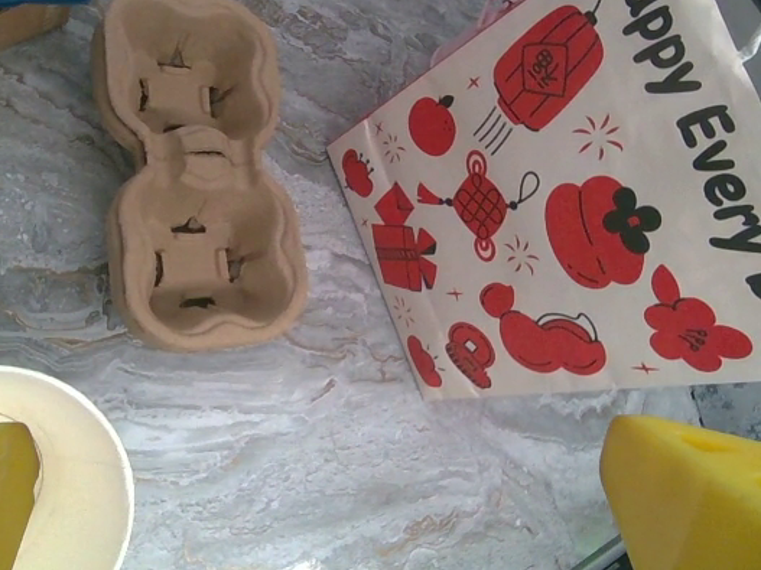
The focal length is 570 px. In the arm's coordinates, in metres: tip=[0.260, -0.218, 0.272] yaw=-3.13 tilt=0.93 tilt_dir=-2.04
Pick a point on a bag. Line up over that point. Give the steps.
Bag: at (552, 195)
Where the gripper would land: (138, 445)
Offset right in the image ≈ 0.194 m
Offset up in the image ≈ 0.122 m
Image right, in the arm's axes = (cos(yaw), sin(yaw)) = (cos(-3.13), sin(-3.13)) = (-1.000, -0.012)
Image up, in the arm's axes = (-sin(yaw), cos(yaw)) = (0.012, -1.000)
Move = offset right * image right + offset up * image up = 0.194 * (-1.000, -0.012) + 0.122 * (0.012, -1.000) = (-0.193, -0.124) m
New position = tip + move = (0.260, -0.218) + (-0.193, -0.124) = (0.067, -0.342) m
Distance to move = sqrt((-0.193)^2 + (-0.124)^2) = 0.229 m
Lined up before the move (within 0.02 m)? 0.229 >= 0.02, so no
